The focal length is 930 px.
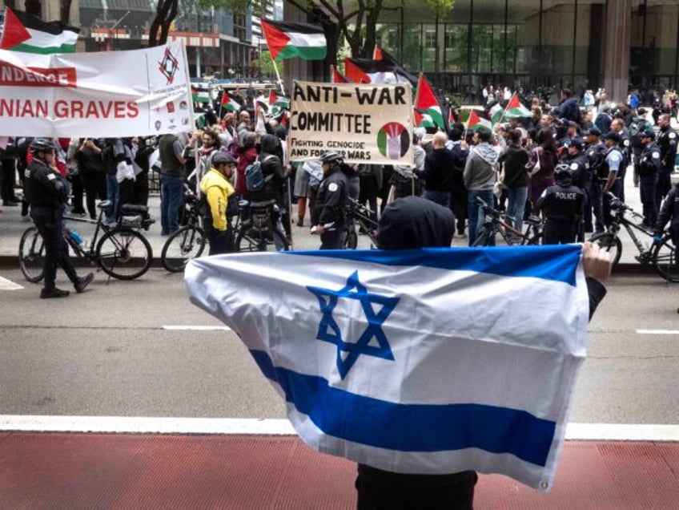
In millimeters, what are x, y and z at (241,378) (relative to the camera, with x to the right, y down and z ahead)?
(-811, 1016, 7715)

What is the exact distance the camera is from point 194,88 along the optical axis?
1750 inches

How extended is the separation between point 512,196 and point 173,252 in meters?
5.33

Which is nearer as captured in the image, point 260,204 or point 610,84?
point 260,204

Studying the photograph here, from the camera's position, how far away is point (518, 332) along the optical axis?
3221 mm

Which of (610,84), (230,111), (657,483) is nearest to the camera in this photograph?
(657,483)

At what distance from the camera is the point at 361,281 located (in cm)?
337

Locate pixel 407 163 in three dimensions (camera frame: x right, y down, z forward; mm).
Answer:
(912, -1211, 12430)

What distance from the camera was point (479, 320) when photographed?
3246 mm

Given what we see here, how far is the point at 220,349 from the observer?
872 centimetres

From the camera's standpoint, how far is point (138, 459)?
19.2ft

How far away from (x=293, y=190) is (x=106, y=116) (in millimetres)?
5635

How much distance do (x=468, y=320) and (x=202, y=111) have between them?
3208 centimetres

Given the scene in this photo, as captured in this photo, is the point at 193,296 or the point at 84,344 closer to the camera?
the point at 193,296

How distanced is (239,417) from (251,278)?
3.30 meters

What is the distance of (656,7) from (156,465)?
57180 millimetres

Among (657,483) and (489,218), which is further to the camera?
(489,218)

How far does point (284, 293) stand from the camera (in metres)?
3.50

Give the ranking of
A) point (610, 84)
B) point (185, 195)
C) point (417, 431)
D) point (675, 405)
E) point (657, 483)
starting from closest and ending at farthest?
point (417, 431) → point (657, 483) → point (675, 405) → point (185, 195) → point (610, 84)

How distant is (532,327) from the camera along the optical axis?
3.21 metres

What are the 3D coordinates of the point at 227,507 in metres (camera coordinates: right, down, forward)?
(-0.63, 1.41, 5.20)

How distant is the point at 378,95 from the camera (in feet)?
40.7

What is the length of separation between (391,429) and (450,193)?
38.8 ft
